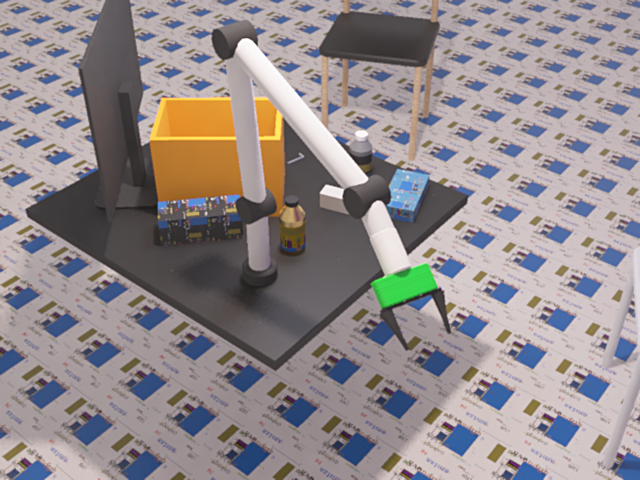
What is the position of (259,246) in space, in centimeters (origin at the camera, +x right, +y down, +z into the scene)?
(-13.0, 1.4, 177.0)

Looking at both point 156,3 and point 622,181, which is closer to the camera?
point 622,181

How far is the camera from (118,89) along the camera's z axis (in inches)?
77.07

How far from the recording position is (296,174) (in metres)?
2.175

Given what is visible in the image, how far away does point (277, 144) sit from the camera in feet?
6.240

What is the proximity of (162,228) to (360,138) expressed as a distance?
555 millimetres

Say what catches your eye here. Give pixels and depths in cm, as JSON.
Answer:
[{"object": "box", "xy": [332, 199], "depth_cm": 202.8}]

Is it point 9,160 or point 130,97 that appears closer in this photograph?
point 130,97

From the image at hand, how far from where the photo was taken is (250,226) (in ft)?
5.712

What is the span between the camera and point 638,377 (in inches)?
80.11

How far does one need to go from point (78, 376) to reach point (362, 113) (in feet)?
6.145

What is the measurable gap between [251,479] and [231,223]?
74.9 centimetres

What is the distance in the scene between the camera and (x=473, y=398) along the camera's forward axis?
8.044 ft

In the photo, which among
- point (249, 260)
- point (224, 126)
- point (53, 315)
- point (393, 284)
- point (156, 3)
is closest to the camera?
point (393, 284)

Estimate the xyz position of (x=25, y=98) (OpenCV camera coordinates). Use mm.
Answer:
(-1400, -673, 3913)

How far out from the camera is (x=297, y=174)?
2175 millimetres

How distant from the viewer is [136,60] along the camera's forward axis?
2214 mm

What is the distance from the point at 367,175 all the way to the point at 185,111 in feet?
1.622
